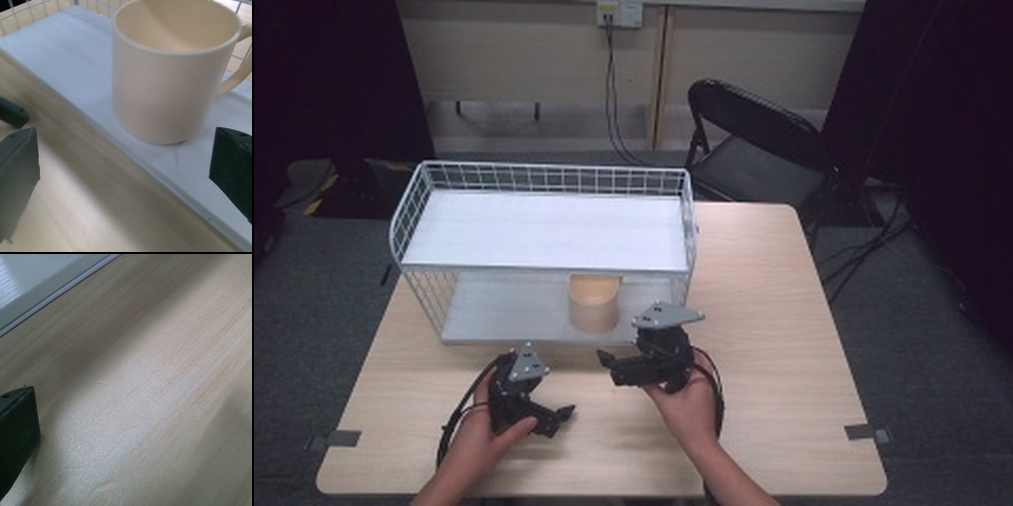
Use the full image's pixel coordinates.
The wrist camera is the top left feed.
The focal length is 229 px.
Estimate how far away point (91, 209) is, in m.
0.180
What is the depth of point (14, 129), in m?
0.236
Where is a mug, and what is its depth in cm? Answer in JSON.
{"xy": [168, 67], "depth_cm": 13.6}
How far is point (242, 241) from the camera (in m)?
0.151
